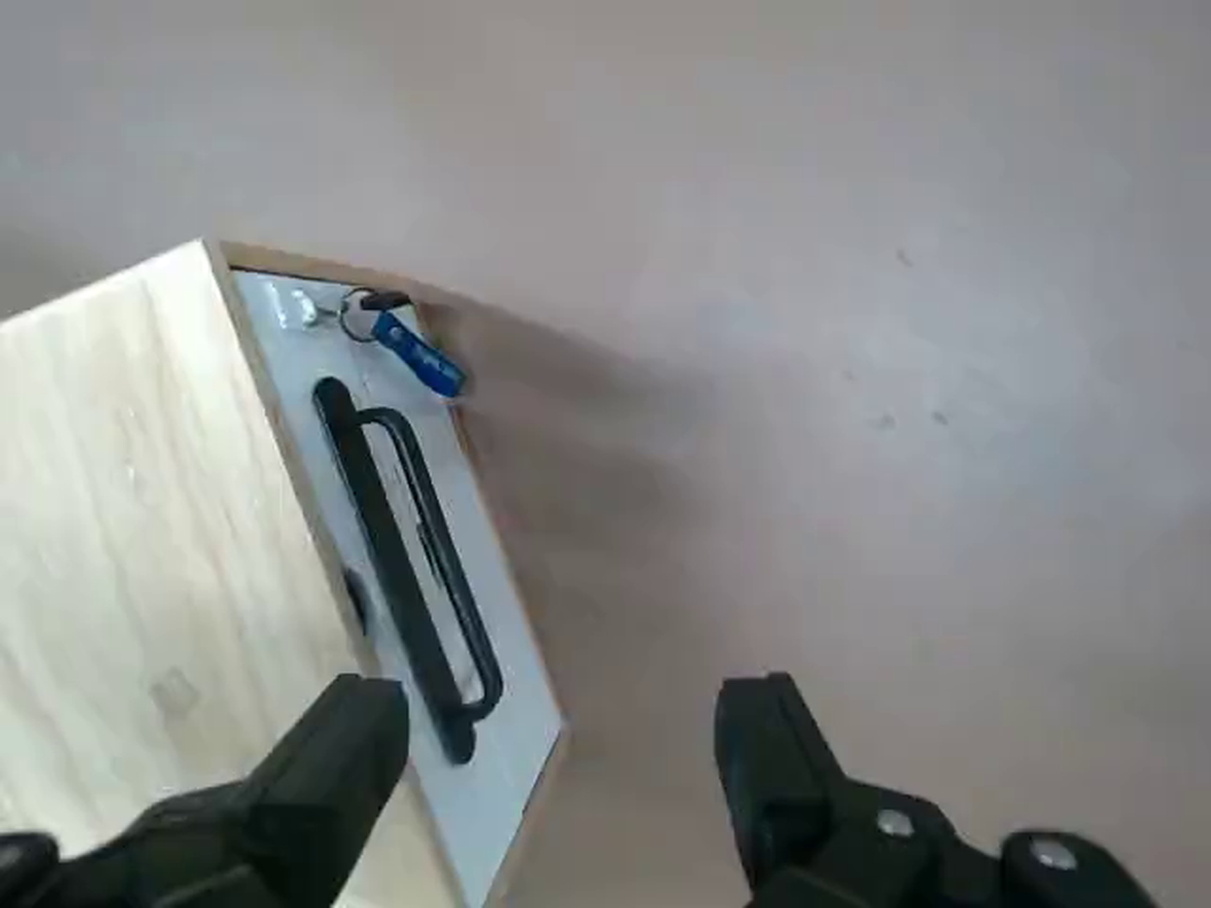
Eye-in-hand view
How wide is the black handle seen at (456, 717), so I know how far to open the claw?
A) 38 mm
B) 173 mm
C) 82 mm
A

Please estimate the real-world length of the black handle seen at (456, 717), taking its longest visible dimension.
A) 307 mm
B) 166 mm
B

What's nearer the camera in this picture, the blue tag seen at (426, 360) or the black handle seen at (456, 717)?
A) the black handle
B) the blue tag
A

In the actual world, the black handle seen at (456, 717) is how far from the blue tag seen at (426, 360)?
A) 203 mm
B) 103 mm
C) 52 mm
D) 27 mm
A

